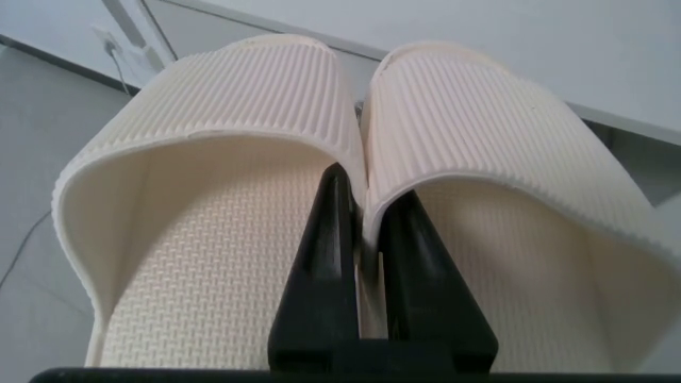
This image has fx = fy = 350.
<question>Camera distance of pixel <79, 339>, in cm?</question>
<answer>102.5</answer>
